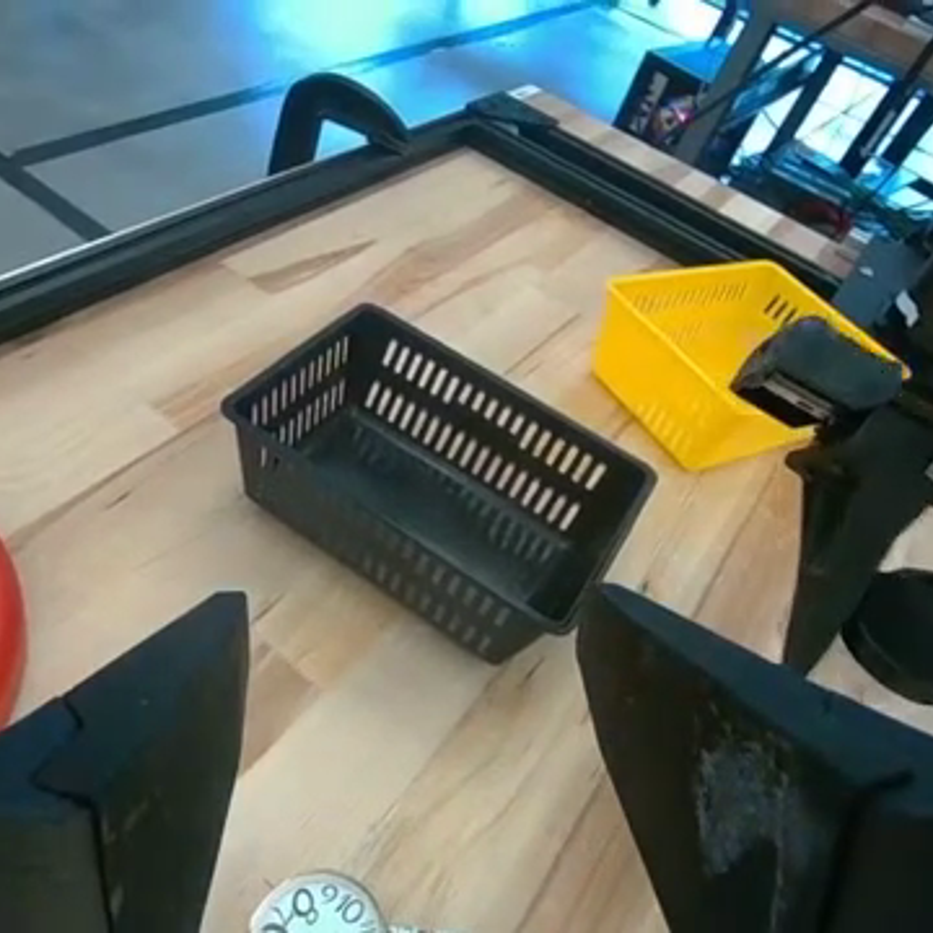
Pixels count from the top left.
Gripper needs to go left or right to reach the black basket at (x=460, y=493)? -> Right
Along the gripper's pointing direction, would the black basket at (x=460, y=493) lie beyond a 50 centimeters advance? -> Nope
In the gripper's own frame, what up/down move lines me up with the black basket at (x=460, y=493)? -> 8.9 centimeters down
